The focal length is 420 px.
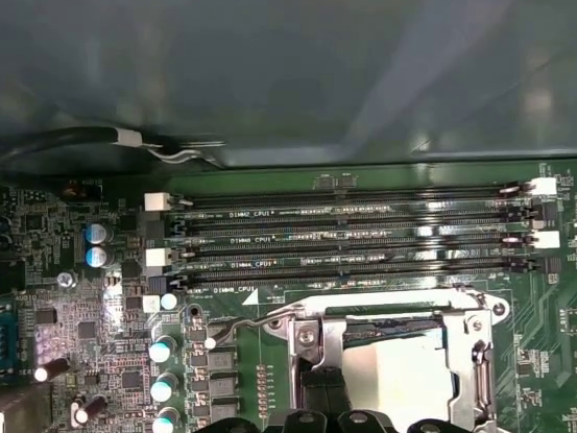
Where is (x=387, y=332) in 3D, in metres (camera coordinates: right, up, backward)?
(0.039, -0.046, -0.162)

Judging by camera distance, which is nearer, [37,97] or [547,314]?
[37,97]

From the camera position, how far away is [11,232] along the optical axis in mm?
166

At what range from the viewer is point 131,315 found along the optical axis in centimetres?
16.6

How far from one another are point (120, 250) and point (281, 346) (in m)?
0.075

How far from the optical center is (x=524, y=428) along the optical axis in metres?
0.168

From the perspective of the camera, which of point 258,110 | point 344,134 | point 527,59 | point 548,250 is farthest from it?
point 548,250

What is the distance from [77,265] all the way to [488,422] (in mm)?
177

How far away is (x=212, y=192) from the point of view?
16.9 centimetres

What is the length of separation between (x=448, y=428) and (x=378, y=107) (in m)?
0.086

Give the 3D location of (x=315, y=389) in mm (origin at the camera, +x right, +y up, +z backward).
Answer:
(9, -59, -139)

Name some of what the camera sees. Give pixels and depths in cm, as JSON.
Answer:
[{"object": "cpu cover", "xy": [311, 340], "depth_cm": 16.3}]

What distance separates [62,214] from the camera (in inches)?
6.58

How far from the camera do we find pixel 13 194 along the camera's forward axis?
0.167 metres

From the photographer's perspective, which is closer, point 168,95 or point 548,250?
point 168,95

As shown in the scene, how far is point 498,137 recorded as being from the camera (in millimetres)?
142

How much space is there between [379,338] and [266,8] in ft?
0.432

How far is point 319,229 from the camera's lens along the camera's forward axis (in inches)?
6.64
